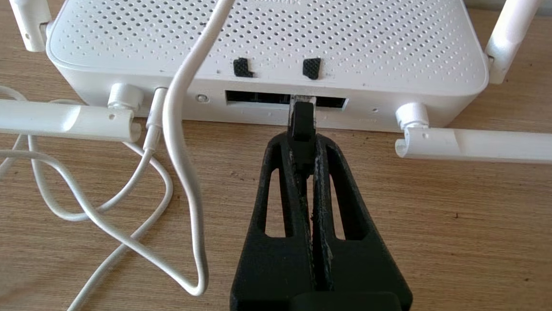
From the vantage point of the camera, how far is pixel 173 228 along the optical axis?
0.448ft

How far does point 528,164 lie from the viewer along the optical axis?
157mm

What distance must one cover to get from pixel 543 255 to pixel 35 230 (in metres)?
0.223

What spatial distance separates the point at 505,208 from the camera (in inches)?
5.77

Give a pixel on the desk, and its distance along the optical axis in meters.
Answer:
[488, 198], 0.149 meters

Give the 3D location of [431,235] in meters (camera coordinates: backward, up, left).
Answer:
(-0.140, -0.036, -0.070)

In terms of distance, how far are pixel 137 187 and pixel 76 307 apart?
5.3cm

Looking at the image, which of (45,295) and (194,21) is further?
(194,21)

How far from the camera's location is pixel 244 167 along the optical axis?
5.97 inches

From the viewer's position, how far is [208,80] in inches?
5.31

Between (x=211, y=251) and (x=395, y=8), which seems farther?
(x=395, y=8)

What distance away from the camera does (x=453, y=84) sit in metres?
0.139

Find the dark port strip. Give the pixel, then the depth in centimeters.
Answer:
(255, 97), 14.8 centimeters

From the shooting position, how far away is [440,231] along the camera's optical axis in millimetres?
141

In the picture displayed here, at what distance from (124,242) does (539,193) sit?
19.0 cm

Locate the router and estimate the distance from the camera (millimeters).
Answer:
[265, 33], 145 millimeters

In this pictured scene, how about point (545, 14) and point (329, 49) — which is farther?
point (545, 14)

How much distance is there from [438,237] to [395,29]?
3.91 inches

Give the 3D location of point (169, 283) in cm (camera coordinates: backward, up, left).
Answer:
(-12.6, -5.2, 4.4)

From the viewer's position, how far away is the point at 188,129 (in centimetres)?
16.1
